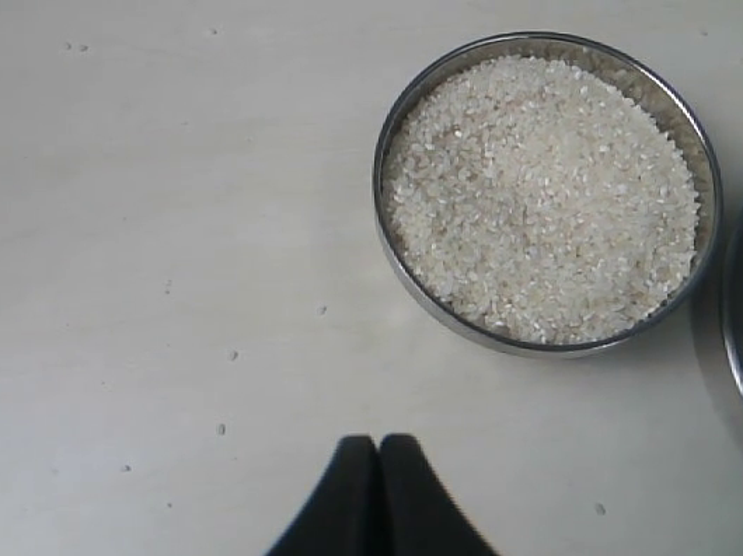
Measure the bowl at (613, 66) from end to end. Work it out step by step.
Real span ≈ 13.8 cm
Endpoints: (373, 194), (721, 194)
Apparent span = 721 - 373 = 348 px
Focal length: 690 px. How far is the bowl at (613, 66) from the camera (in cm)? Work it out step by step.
Depth = focal length × real span / apparent span = 690 × 13.8 / 348 = 27.4 cm
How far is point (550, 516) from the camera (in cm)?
30.0
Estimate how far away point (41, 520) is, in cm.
29.6
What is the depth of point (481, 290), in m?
0.266
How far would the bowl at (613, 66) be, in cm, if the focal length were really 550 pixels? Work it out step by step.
Depth = focal length × real span / apparent span = 550 × 13.8 / 348 = 21.8 cm
